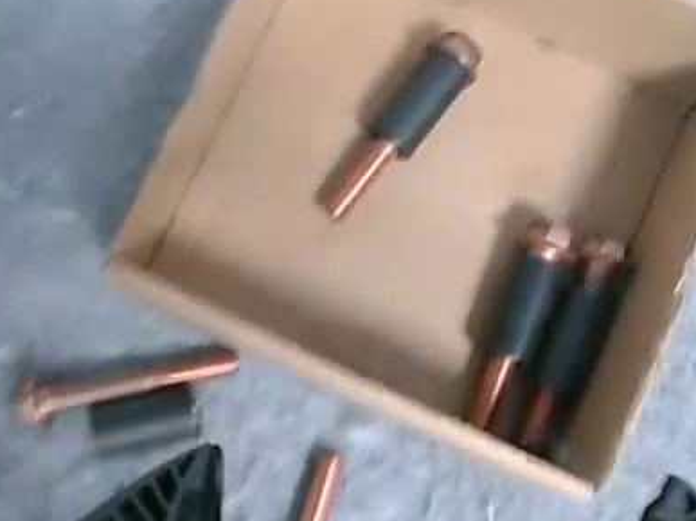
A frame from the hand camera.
Please verify whether the lens is less than 60cm from the cardboard box at column 268, row 221. Write 1 for yes and 0 for no. -> 1
What's the range from the camera to the spot at column 454, row 387 in cm? Round it. -> I'd estimate 28cm.
Measure the straight-line distance from the spot at column 151, row 430 to the spot at column 285, row 230. Give it in cm. Round it. -> Looks like 8cm.
